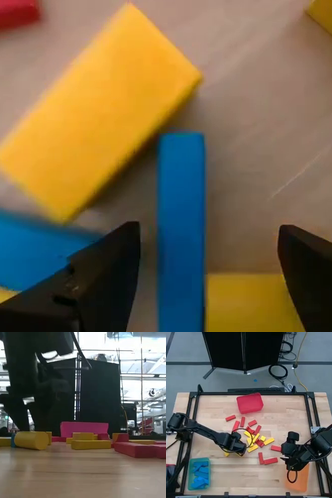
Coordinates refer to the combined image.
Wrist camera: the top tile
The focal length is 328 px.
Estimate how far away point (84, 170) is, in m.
0.093
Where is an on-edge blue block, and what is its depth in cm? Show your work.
Location: (183, 232)
Endpoints: (158, 245), (204, 245)
Size in the image = 204 - 158 = 46 px
Actual size ≈ 1.4 cm
Distance = focal length × actual size / size in the image = 328 × 1.4 / 46 = 10.0 cm
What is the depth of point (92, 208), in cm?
12.4
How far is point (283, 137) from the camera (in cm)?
12.1
